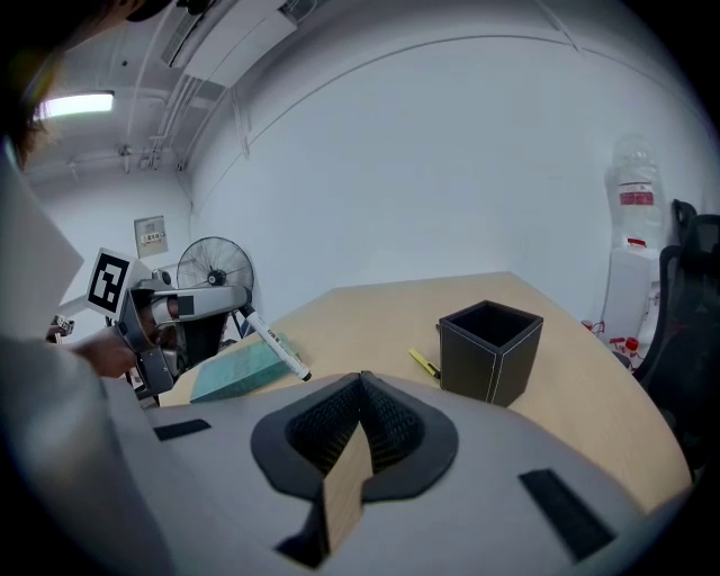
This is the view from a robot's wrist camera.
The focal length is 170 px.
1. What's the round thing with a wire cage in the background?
It's a fan.
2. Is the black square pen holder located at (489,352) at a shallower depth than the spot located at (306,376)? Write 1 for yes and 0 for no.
1
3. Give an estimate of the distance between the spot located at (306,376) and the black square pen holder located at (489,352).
Approximately 0.176 m
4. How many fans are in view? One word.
One
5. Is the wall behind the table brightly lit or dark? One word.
Bright
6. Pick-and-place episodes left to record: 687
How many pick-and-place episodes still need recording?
687 episodes
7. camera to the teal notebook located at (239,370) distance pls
Approximately 0.293 m
